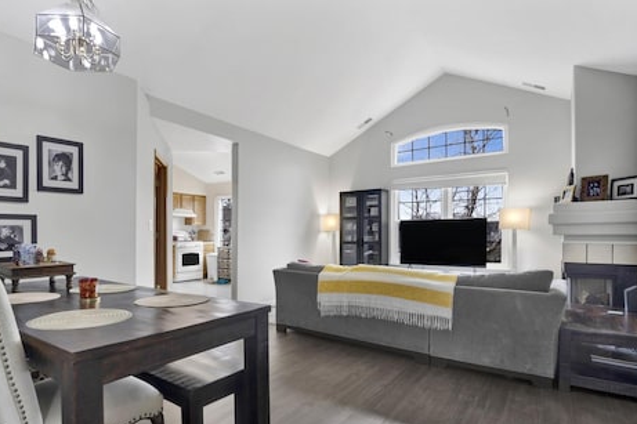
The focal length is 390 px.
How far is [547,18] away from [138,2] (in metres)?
3.19

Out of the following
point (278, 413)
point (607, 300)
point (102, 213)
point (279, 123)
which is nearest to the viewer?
point (278, 413)

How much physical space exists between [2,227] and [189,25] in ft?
7.15

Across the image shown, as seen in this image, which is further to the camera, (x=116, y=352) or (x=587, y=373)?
(x=587, y=373)

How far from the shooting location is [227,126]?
5022 mm

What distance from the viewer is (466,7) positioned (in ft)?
12.2

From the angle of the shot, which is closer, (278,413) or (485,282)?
(278,413)

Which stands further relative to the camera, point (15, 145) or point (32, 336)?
point (15, 145)

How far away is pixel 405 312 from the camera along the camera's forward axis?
3190mm

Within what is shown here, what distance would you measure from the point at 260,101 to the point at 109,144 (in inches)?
80.3

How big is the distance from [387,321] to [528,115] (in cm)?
417

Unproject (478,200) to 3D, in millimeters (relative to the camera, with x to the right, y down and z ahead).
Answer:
(2411, -143, 6327)

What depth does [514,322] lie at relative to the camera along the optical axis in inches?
114

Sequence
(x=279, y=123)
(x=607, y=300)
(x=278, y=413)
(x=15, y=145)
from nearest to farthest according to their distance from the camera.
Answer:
(x=278, y=413)
(x=15, y=145)
(x=607, y=300)
(x=279, y=123)

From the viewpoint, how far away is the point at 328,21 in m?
3.94

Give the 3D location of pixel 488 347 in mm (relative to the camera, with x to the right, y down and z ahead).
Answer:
(1238, 1012, 2983)

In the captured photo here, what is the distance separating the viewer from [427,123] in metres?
6.69

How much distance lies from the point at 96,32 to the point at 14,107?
5.04 ft

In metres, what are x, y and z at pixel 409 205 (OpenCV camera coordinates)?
(1.50, -0.09, 6.85)

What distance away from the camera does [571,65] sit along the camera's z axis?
14.1 feet

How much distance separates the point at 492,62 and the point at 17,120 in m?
5.03

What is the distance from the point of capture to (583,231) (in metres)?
3.97

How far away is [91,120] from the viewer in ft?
10.5
